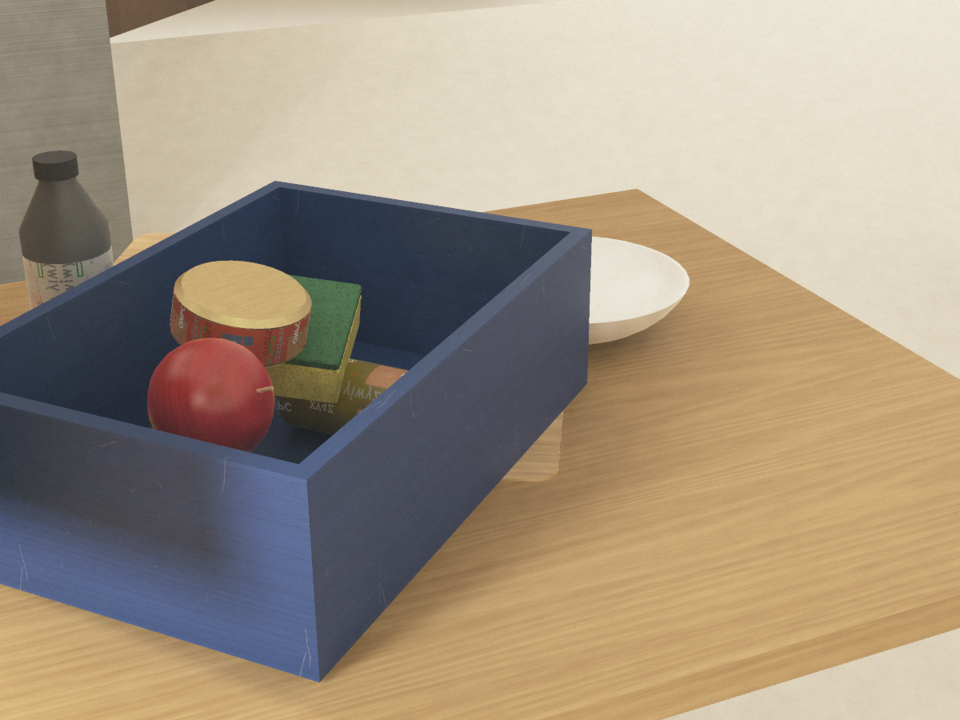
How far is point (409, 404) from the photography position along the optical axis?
2.511ft

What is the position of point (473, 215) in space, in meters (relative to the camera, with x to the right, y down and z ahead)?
(-0.005, -0.103, 1.013)

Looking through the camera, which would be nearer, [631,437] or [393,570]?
[393,570]

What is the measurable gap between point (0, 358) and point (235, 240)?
0.243m

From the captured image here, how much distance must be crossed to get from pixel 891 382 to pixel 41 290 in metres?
0.617

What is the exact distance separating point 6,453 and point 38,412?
0.039m

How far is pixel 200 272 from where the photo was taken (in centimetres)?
88.6

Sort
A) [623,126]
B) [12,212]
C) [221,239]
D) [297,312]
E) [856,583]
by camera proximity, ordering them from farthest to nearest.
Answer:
[623,126] > [12,212] > [221,239] > [297,312] > [856,583]

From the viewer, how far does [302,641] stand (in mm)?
721

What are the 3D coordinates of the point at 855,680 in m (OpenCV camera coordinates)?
(0.508, 0.434, 1.916)

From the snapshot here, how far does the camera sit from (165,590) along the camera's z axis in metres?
0.750

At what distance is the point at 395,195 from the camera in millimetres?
3750

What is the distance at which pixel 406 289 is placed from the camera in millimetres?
1060

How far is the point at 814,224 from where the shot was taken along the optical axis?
3.538 m

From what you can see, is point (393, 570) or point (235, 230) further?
point (235, 230)

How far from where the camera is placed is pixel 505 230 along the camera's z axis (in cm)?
100.3

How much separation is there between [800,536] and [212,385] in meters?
0.362
